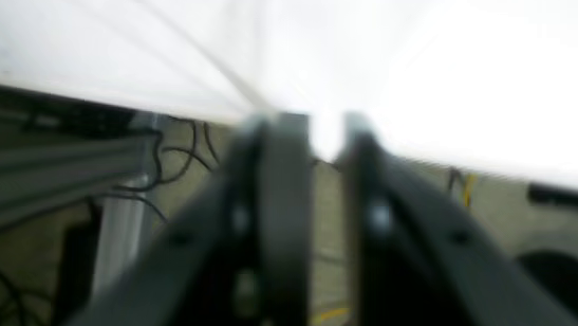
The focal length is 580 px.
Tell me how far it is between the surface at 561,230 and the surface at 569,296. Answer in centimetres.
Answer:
It comes to 11.0 cm.
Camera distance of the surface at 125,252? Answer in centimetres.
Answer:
The depth is 90.7 cm.
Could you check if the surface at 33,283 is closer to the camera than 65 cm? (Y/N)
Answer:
N
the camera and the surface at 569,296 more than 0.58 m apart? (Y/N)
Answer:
Y
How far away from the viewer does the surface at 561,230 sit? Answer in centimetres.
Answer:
About 91.6 cm.
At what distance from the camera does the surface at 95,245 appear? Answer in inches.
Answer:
Roughly 35.9 in from the viewpoint.
